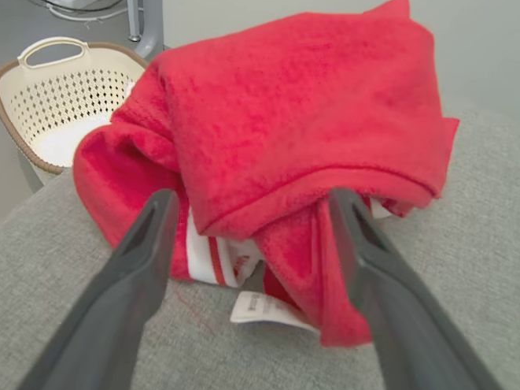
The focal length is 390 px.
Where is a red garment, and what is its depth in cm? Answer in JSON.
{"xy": [274, 113], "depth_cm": 13.8}
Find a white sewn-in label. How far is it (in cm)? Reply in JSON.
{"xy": [257, 306], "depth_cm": 12.9}
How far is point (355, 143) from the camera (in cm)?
12.6
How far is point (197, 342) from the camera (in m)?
0.149
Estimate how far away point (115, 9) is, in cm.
113.5
